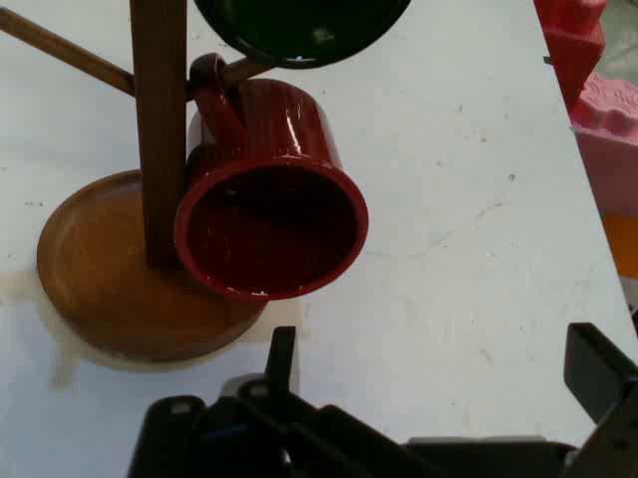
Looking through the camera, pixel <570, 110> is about 1.002 m away.
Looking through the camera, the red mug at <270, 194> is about 0.394 m away.
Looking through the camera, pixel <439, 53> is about 0.637 m away.
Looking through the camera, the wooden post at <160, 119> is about 0.293 m away.
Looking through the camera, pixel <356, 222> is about 0.316 m away.
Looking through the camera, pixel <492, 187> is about 0.503 m away.
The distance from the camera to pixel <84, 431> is 0.314 m.
